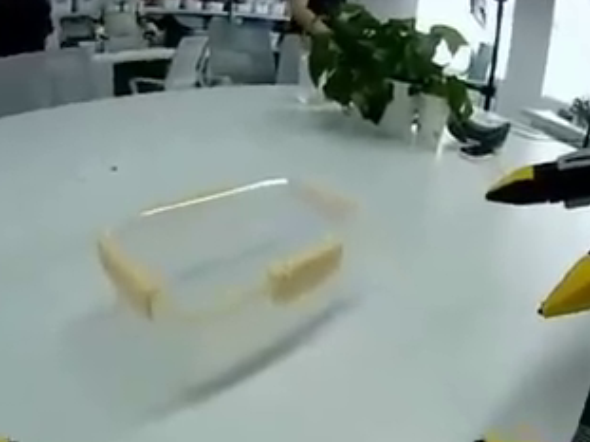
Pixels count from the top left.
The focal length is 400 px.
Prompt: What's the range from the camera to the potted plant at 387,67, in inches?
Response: 29.4 inches

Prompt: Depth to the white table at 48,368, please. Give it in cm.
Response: 20.9 centimeters

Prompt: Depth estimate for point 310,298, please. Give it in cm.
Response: 31.5 centimeters

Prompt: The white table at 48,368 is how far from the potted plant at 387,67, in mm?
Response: 752 millimeters

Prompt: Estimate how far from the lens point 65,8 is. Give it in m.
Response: 4.010 meters

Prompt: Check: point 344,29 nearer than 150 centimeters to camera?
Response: Yes

